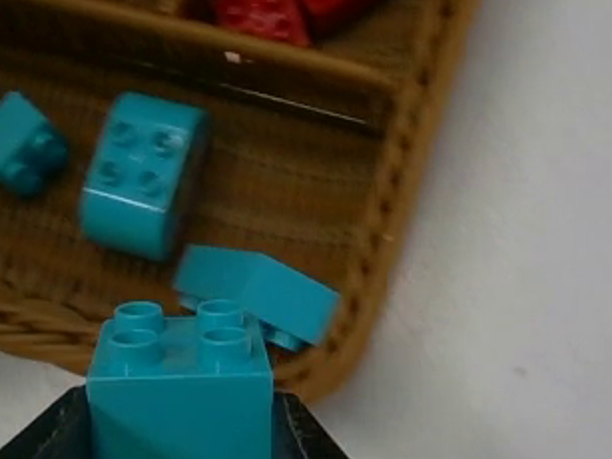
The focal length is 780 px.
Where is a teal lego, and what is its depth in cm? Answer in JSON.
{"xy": [180, 386], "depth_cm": 13.4}
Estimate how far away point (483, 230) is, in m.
0.315
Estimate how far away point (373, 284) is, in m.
0.257
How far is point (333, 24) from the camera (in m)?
0.324
